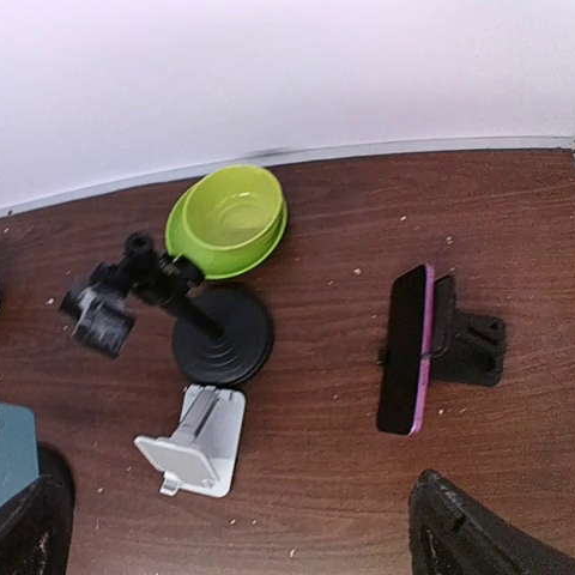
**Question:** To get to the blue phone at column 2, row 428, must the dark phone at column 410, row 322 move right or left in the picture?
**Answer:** left

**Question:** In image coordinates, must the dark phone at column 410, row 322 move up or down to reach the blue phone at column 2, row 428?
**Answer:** down

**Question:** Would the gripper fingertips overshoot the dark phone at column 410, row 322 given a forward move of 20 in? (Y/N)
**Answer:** Y

